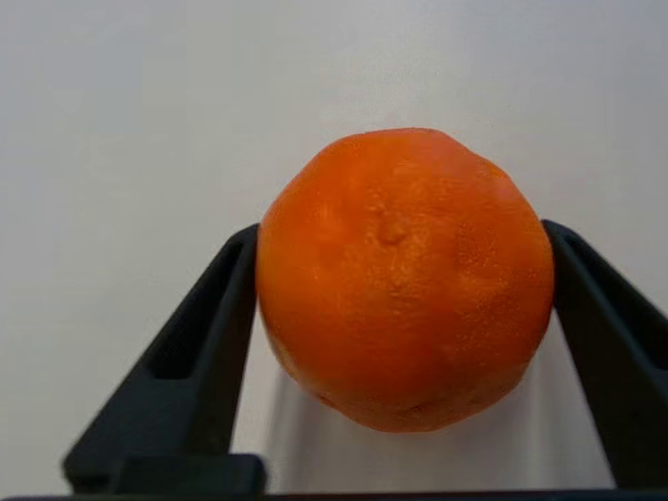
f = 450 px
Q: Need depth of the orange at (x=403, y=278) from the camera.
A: Around 0.076 m
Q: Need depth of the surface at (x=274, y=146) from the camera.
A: Around 0.191 m
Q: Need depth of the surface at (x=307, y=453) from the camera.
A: Around 0.142 m
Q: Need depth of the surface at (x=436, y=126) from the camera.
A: Around 0.181 m
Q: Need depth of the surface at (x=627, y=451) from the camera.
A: Around 0.074 m
